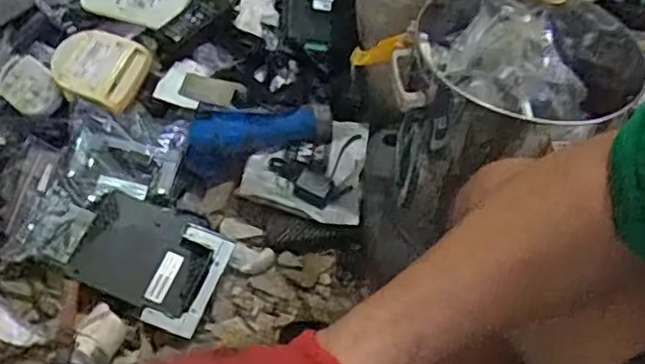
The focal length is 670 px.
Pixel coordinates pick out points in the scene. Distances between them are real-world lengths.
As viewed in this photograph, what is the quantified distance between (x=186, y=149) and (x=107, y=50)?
0.198 metres

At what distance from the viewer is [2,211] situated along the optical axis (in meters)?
1.082

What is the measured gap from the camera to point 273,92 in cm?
116.4

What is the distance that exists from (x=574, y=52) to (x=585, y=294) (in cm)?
60.3

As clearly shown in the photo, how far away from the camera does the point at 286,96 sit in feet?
3.819

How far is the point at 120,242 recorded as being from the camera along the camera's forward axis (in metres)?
1.016

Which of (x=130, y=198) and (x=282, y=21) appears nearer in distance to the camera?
(x=130, y=198)

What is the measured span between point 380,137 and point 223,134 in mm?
258

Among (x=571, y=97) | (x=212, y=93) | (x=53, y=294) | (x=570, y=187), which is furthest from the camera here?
(x=212, y=93)

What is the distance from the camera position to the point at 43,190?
3.519ft

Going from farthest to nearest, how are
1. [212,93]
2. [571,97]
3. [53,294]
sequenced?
[212,93]
[53,294]
[571,97]

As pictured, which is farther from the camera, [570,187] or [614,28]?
[614,28]

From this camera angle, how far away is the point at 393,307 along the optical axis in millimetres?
418

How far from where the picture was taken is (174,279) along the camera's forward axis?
987mm

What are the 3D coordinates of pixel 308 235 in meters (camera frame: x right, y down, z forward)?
(-0.023, 0.084, 1.071)

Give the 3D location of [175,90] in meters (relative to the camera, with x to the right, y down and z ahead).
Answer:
(-0.241, -0.150, 1.108)

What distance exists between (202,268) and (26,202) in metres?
0.301

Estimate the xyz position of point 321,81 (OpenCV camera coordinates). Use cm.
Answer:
(-0.3, -17.9, 119.8)

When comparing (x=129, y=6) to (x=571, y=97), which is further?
(x=129, y=6)

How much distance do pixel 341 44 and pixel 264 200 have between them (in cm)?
31.2

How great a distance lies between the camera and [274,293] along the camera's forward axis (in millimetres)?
1028

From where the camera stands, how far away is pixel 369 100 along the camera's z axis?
1.228 metres
